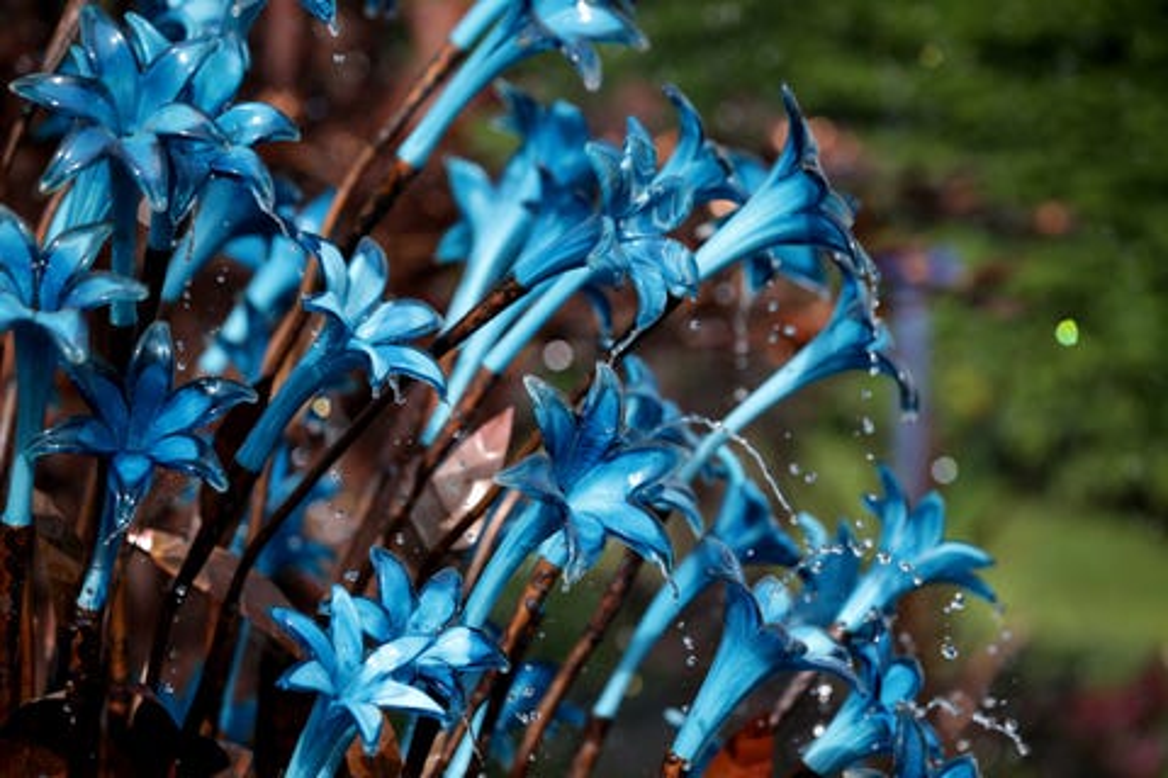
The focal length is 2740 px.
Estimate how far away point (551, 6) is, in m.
1.74
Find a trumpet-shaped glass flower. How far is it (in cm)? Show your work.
Location: (702, 572)
Opposite edges: (592, 713), (767, 504)
Apparent size = √((767 − 592)² + (713 − 504)²) = 273 px
Actual size ≈ 18.2 cm
Distance = focal length × actual size ÷ apparent size = 2740 × 18.2 ÷ 273 = 182.7 cm
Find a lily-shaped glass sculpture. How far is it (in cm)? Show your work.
Location: (139, 438)
Opposite edges: (79, 606), (169, 329)
Apparent size = √((169 − 79)² + (606 − 329)²) = 291 px
Actual size ≈ 15.9 cm
Distance = focal length × actual size ÷ apparent size = 2740 × 15.9 ÷ 291 = 149.7 cm
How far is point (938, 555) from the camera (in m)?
1.81
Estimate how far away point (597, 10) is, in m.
1.73
